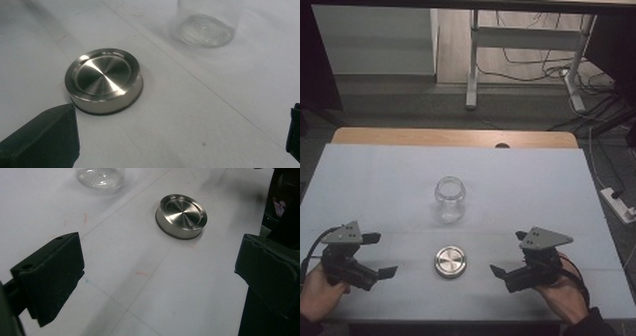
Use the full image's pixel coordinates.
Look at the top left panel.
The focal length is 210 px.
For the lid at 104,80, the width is 6.8cm.
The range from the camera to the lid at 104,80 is 19.7cm.
